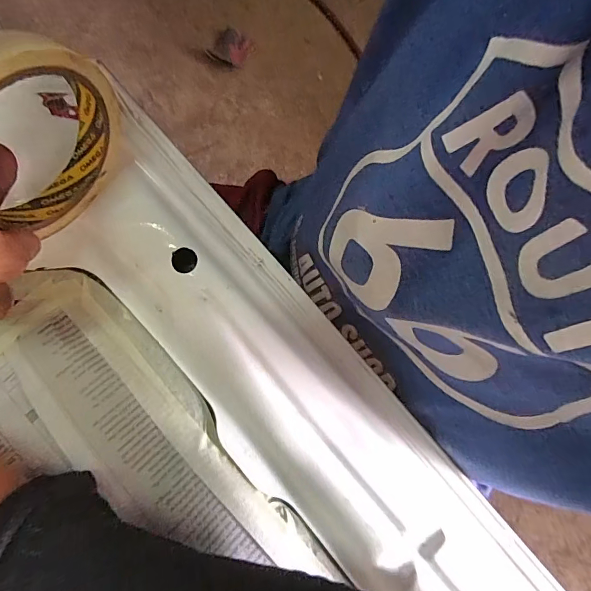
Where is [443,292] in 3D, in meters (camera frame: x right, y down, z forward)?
(0.060, -0.002, 0.179)

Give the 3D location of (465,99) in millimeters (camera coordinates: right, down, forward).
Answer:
(58, -68, 144)

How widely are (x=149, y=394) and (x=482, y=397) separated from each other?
0.598 feet

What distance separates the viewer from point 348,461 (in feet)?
0.807

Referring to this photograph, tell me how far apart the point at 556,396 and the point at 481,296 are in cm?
5.1

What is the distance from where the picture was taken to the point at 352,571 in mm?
244

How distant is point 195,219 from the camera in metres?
0.248

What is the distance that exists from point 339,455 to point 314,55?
889mm

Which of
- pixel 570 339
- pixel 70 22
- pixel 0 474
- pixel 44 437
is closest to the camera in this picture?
pixel 570 339

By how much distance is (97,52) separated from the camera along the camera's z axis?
758 mm

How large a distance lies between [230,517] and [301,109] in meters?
0.790

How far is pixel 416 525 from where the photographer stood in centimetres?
24.4

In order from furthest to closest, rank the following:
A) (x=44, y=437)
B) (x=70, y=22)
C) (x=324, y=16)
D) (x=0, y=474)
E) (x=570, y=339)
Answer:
(x=324, y=16) > (x=70, y=22) > (x=44, y=437) > (x=0, y=474) > (x=570, y=339)

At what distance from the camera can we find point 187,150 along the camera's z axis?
2.469ft

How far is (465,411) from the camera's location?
0.770ft

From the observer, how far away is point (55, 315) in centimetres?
24.3

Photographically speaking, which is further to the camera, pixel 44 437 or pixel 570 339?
pixel 44 437

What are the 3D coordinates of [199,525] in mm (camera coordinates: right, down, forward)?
(-54, 126, 237)

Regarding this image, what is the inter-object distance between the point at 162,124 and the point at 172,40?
0.198 metres

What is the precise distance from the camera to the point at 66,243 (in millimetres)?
243

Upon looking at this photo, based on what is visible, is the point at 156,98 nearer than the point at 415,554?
No

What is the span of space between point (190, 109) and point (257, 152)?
0.158 metres

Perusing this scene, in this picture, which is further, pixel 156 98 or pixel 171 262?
pixel 156 98
